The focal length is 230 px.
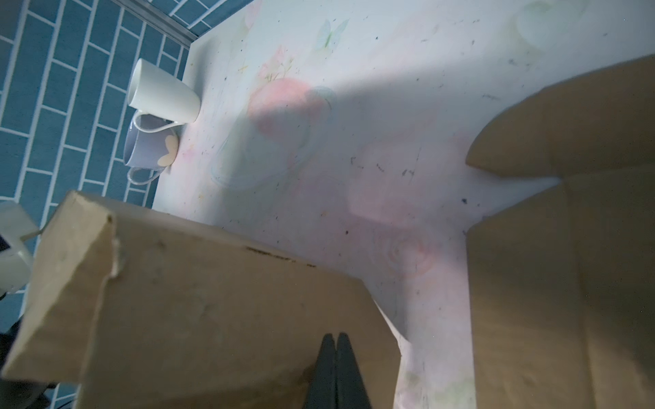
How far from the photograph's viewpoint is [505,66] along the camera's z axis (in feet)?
0.495

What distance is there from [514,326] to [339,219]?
0.139 m

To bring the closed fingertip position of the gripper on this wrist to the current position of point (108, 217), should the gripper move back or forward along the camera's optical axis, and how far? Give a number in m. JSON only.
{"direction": "back", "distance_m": 0.021}

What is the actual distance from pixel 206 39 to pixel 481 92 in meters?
0.613

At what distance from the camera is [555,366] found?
0.114 m

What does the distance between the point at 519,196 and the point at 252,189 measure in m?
0.283

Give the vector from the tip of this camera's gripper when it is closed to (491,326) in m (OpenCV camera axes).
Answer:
(0.092, 0.010, 0.038)

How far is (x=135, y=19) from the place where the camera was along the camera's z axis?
560mm

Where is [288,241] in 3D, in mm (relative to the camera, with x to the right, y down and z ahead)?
(-50, 29, 255)

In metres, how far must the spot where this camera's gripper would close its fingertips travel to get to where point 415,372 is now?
0.098

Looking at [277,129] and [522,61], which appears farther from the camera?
[277,129]

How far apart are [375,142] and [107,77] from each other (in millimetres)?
702

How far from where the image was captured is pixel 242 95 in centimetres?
37.6

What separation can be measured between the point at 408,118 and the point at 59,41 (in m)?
0.742

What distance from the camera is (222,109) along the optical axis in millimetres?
414

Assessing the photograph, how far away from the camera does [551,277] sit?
0.120m

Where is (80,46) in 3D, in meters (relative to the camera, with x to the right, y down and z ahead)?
(-0.548, -0.342, 0.503)

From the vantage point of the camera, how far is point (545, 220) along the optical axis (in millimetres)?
125

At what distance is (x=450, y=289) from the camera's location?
15.1cm

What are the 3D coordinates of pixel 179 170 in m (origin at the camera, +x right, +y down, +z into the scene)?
(-0.338, -0.090, 0.509)

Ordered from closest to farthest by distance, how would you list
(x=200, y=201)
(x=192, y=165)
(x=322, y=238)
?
1. (x=322, y=238)
2. (x=200, y=201)
3. (x=192, y=165)

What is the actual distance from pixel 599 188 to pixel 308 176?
0.694 feet

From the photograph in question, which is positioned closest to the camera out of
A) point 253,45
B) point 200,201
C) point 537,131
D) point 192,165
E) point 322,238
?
point 537,131

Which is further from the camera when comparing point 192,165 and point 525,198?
point 192,165

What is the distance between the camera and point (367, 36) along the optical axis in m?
0.228

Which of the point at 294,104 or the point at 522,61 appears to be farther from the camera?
the point at 294,104

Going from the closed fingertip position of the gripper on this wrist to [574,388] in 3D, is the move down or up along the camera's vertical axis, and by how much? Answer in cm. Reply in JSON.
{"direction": "down", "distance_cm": 2.7}
